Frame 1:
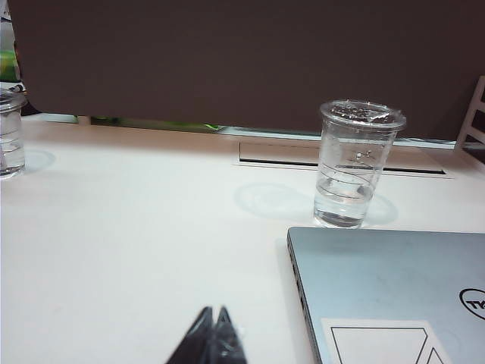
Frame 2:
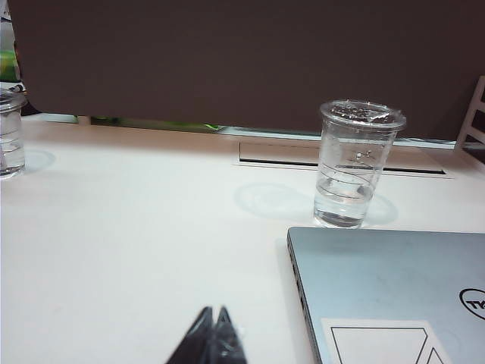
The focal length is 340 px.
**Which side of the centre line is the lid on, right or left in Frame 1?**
right

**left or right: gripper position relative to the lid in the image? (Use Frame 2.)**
left

